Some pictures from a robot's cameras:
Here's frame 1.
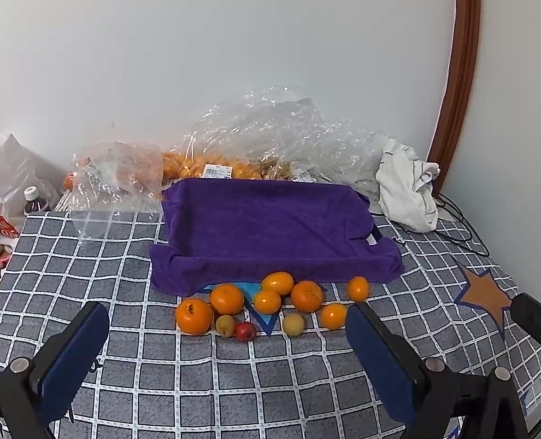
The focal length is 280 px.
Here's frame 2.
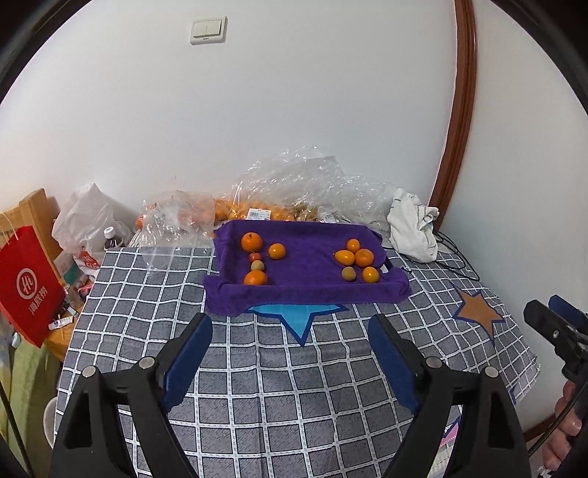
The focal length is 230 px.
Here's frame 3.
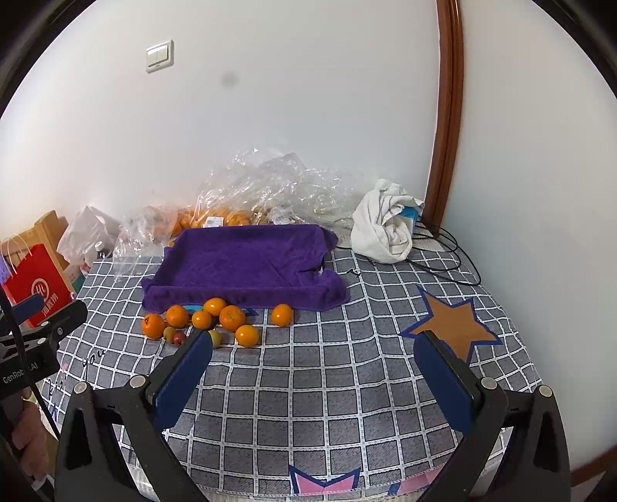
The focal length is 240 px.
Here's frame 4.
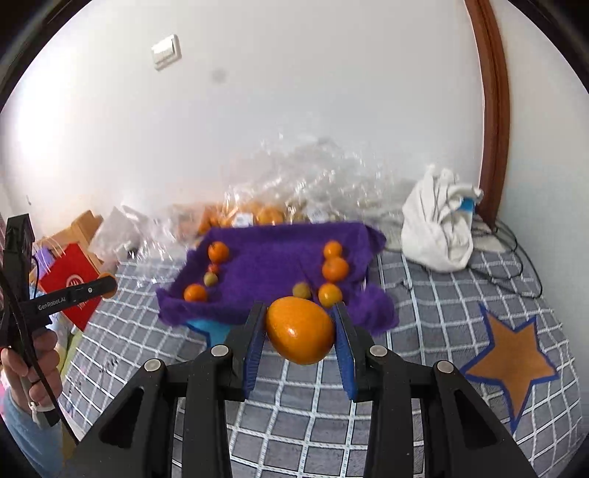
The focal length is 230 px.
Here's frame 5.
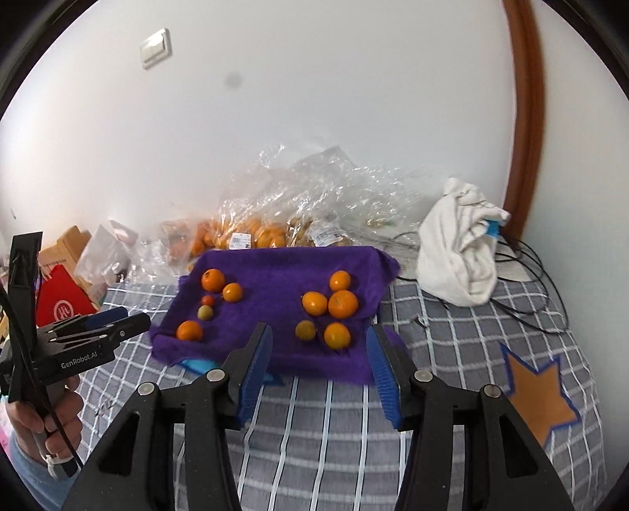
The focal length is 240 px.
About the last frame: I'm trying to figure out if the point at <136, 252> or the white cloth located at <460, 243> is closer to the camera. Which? That would be the white cloth located at <460, 243>.
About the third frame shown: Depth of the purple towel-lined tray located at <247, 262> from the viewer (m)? Estimated at 0.478 metres.
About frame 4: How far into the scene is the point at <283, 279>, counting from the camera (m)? Roughly 0.374 metres.
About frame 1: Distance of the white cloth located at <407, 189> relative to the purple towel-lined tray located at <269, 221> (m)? Straight line: 0.285 metres.
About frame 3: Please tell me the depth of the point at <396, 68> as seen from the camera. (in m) Roughly 0.456 metres from the viewpoint.
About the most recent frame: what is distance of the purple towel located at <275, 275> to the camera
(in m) I'd estimate 0.422 metres.
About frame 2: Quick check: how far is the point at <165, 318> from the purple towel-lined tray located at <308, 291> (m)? Around 0.234 metres.
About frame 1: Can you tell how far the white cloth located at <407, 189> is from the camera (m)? Close to 0.516 metres.
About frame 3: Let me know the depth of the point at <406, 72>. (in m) Looks like 0.462 metres.
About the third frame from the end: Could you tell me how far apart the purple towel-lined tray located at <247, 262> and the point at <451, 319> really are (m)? Just about 0.409 metres.
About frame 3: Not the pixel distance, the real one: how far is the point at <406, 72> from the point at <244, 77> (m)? 0.438 metres or so.
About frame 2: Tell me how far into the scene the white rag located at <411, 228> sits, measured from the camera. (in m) Estimated at 0.496 metres.
